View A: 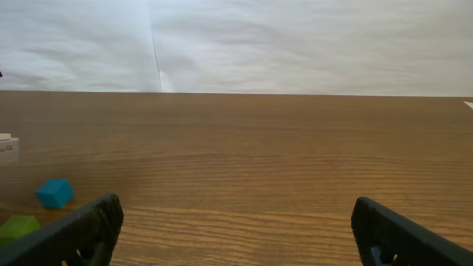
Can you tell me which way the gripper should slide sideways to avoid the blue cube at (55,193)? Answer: right
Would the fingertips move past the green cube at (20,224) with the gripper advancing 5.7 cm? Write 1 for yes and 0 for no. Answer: 0
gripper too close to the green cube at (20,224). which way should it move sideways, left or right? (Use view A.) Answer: right
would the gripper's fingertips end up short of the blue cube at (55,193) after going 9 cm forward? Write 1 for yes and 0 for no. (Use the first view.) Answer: 1
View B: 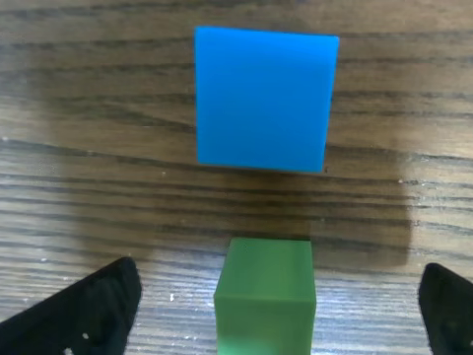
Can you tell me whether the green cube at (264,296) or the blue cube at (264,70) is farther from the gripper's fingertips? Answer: the blue cube
